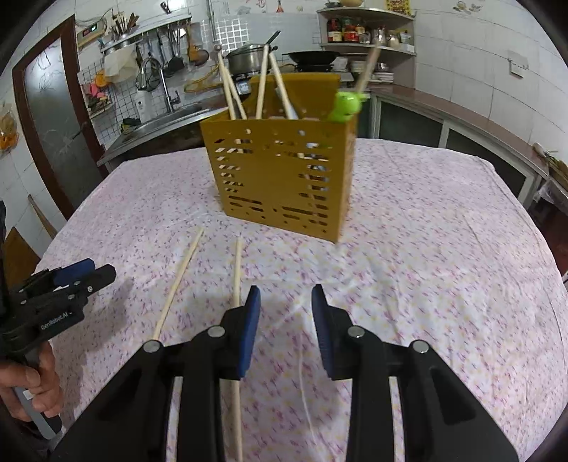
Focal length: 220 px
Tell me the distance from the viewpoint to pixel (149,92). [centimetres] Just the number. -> 97.2
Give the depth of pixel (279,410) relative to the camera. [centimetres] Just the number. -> 12.4
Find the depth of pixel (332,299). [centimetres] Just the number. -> 18.9
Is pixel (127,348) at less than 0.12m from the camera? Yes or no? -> No
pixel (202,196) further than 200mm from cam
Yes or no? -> Yes
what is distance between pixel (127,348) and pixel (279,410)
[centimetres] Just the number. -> 16.1
